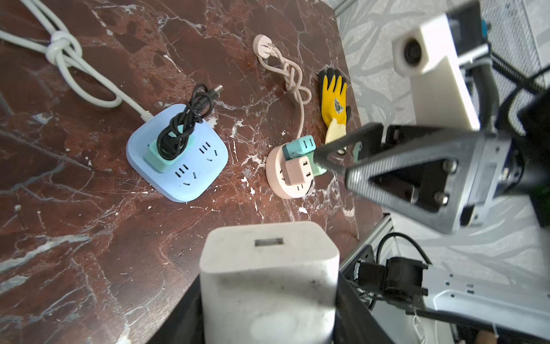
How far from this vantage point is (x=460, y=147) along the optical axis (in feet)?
0.39

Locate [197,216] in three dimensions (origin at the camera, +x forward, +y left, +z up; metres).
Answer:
(0.266, 0.104, -0.058)

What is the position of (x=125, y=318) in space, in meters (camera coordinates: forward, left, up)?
(0.201, 0.154, -0.144)

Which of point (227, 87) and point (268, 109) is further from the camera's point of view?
point (268, 109)

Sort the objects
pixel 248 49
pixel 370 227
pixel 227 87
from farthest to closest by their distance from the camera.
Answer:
pixel 370 227
pixel 248 49
pixel 227 87

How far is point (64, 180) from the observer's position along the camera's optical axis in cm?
18.8

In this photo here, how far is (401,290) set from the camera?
0.39 metres

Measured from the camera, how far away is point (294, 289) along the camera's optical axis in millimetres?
69

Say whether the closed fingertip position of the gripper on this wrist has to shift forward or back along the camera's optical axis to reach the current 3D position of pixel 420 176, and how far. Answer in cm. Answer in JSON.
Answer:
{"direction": "forward", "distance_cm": 5.1}

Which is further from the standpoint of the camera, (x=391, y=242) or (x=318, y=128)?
(x=391, y=242)

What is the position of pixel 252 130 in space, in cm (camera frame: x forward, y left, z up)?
(35.4, 3.7, 6.9)

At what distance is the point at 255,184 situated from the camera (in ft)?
1.11

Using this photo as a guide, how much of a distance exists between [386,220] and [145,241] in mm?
708

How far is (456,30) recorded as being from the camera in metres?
0.13

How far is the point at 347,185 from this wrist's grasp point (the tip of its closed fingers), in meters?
0.07

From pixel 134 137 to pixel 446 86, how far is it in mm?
288

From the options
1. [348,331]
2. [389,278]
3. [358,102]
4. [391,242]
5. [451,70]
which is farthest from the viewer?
[358,102]

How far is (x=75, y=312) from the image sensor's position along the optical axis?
179 mm

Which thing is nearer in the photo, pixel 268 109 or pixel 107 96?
pixel 107 96

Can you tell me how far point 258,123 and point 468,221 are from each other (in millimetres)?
307

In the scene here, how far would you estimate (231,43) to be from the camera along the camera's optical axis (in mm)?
352

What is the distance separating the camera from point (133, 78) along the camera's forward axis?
241mm

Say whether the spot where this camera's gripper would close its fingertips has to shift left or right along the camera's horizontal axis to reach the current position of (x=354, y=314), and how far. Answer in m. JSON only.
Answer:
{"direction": "right", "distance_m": 0.028}

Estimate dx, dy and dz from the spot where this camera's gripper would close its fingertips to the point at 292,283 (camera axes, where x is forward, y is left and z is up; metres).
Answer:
(-0.027, -0.007, 0.013)

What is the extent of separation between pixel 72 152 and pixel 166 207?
0.10m

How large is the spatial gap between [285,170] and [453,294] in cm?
36.4

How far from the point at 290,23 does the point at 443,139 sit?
0.50 meters
